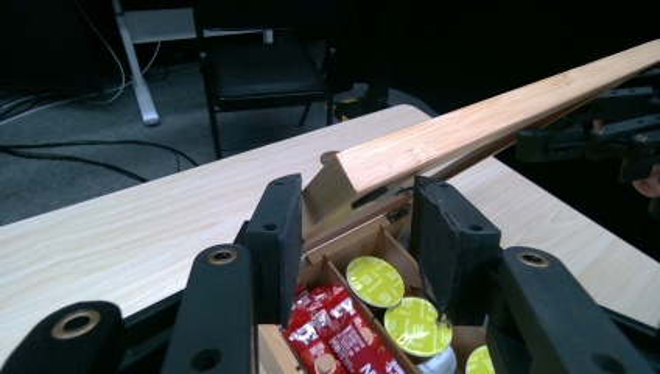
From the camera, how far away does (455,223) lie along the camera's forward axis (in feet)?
0.226

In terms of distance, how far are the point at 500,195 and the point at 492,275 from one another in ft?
1.610

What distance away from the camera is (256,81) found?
1161 millimetres

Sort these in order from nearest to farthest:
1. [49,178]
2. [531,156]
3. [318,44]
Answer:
[531,156]
[49,178]
[318,44]

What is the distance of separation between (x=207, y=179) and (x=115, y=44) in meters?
1.749

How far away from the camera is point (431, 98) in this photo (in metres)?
1.683

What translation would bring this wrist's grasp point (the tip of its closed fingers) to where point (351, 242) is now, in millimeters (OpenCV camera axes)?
(10, 45, 208)

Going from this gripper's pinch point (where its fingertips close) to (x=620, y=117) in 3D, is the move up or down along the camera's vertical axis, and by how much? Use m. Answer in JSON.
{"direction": "up", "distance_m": 0.059}

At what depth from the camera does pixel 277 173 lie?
50.0 cm

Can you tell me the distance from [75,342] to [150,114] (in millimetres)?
1839

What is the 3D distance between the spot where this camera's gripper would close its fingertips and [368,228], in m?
0.227

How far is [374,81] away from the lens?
171.5cm

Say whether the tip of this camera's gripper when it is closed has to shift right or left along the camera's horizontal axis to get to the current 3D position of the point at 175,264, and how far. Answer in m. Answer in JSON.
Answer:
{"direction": "left", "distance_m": 0.180}

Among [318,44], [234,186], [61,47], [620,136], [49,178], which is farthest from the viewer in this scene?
[318,44]

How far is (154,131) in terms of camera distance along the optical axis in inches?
63.17

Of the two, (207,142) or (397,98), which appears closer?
(207,142)

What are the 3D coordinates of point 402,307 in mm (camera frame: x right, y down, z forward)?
(61, 101, 283)

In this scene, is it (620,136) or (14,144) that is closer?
(620,136)

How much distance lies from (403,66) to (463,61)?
0.392m

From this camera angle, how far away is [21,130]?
1507 millimetres

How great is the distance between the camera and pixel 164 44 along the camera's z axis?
81.97 inches

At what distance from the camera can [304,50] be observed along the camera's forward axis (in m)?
1.390

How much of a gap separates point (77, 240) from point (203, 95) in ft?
5.487

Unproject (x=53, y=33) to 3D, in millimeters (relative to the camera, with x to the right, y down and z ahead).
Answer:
(-1129, -628, 1371)

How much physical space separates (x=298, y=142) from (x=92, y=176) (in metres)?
1.187

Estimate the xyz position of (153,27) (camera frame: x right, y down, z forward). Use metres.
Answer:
(-0.910, -0.823, 1.727)
